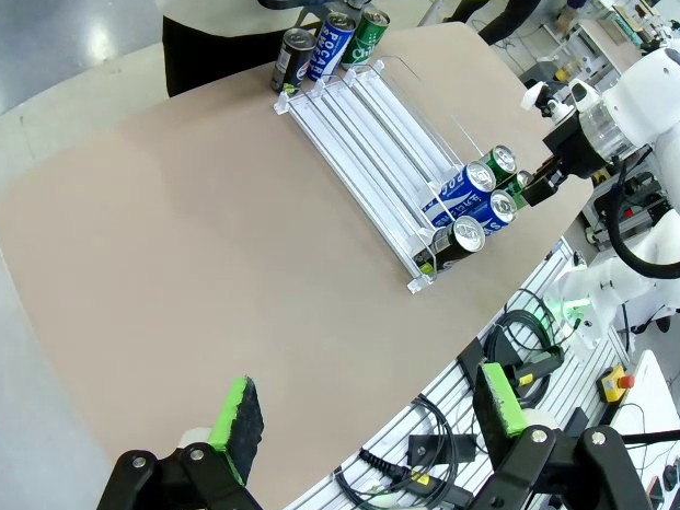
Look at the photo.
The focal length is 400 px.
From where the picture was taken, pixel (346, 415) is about 20 inches away.
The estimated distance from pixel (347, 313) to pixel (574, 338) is 27 inches.
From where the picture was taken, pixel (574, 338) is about 35 inches away.
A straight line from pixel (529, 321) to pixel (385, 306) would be 19 inches long.
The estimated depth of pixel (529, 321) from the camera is 34 inches.
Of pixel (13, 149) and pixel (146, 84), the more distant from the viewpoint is pixel (146, 84).
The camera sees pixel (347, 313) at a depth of 22 inches.
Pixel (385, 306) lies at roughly 23 inches from the camera.
